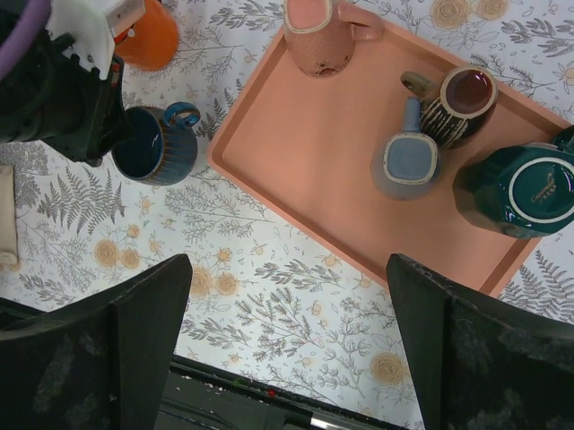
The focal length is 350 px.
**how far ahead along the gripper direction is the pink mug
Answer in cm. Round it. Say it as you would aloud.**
twenty-four centimetres

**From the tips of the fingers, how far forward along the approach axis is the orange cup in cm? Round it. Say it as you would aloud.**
thirty-four centimetres

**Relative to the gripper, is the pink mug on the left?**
no

